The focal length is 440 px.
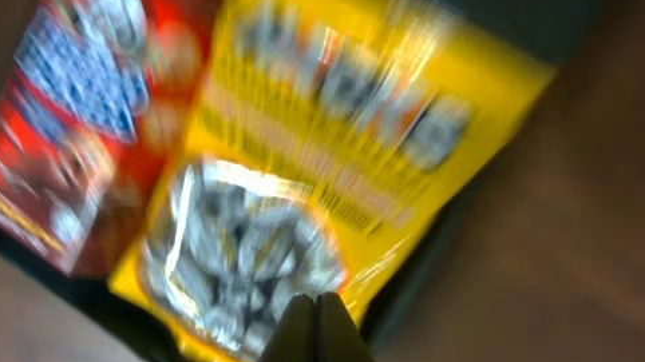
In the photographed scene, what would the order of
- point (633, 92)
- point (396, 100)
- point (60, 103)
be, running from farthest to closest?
1. point (633, 92)
2. point (60, 103)
3. point (396, 100)

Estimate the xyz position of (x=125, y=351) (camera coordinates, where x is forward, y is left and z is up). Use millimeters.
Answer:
(276, 126, -110)

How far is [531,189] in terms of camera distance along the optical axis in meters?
0.219

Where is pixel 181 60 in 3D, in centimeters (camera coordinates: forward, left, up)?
(16.5, 5.5, 4.7)

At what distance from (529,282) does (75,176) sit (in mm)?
217

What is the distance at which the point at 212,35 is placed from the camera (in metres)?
0.166

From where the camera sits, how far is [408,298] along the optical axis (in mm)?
236

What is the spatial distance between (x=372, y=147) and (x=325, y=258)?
0.043 m

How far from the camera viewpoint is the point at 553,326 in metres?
0.223

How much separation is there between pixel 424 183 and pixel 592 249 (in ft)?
0.398

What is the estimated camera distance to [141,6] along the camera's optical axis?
161 mm

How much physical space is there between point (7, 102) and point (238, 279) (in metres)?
0.123

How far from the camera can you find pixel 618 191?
211 mm

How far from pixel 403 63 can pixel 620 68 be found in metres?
0.127

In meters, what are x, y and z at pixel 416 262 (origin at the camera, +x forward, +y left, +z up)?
(0.234, -0.050, -0.043)

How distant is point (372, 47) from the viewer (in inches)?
5.88

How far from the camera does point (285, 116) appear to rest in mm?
157

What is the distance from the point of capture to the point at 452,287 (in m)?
0.231

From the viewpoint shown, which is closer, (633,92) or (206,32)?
(206,32)

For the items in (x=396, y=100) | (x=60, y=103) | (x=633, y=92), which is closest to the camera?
(x=396, y=100)

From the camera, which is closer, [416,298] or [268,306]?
[268,306]

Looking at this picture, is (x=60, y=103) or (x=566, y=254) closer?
(x=60, y=103)

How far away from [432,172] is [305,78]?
5.6cm
